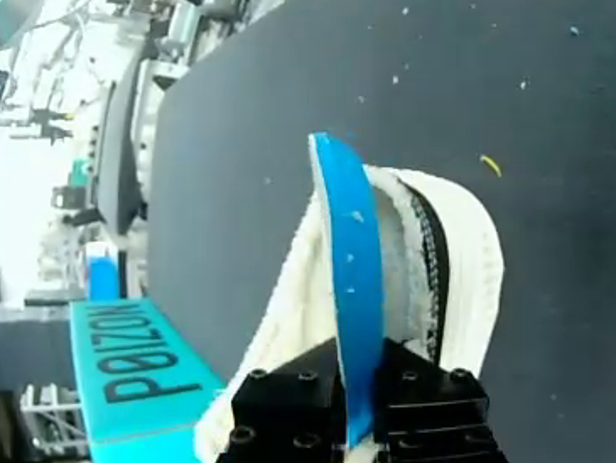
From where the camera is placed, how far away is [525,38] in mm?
114

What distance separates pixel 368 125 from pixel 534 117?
0.304ft

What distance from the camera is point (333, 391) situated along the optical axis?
8.1 cm

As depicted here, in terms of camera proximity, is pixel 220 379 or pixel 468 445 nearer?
pixel 468 445

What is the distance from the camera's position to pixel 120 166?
3.621 ft

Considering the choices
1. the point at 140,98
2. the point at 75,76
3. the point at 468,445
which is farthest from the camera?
the point at 75,76

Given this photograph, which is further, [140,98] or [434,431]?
[140,98]

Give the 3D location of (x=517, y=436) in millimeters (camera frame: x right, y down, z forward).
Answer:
(87, 92, 117)

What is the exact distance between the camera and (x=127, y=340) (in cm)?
41.8

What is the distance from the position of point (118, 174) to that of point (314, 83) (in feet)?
3.641

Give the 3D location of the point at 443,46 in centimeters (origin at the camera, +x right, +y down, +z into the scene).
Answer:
(6.4, -9.1, 14.8)

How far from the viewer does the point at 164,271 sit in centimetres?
51.0

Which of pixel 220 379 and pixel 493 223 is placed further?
pixel 220 379

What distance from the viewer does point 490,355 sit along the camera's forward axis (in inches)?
5.17

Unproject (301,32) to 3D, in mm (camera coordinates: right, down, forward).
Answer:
(-9, -152, 245)

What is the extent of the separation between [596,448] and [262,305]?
9.49 inches

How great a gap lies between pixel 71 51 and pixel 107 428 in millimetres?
3800

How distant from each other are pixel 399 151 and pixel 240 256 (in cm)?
18.0

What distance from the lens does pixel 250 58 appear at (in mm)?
310

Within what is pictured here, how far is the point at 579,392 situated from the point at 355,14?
0.240 meters

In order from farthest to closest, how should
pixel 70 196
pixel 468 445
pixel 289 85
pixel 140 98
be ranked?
pixel 70 196 > pixel 140 98 > pixel 289 85 > pixel 468 445

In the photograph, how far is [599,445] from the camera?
86 mm

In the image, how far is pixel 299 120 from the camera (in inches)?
9.45
